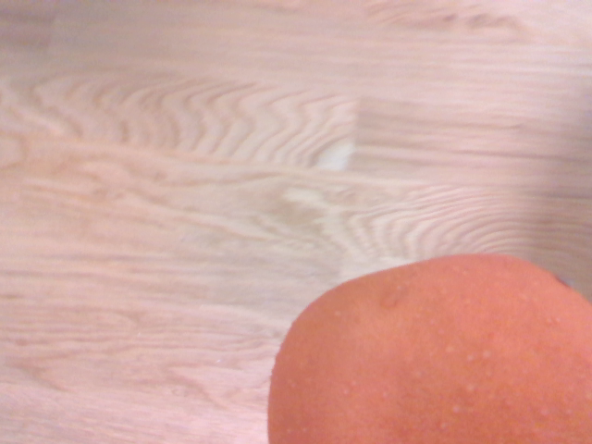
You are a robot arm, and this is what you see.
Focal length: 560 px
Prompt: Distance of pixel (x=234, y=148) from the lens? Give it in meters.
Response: 0.378

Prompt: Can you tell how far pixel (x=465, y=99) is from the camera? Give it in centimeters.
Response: 38.6

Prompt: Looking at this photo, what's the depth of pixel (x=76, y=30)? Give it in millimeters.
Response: 385

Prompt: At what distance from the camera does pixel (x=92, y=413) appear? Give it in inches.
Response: 14.1

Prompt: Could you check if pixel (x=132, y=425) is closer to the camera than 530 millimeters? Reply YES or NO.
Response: YES.

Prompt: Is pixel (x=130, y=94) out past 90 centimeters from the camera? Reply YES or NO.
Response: NO.

